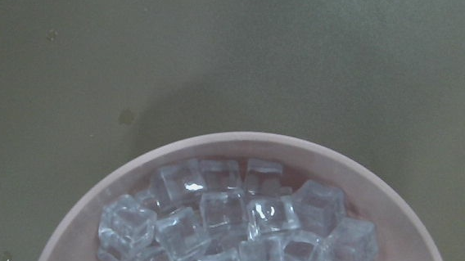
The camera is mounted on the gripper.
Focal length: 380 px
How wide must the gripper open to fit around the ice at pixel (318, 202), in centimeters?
2.7
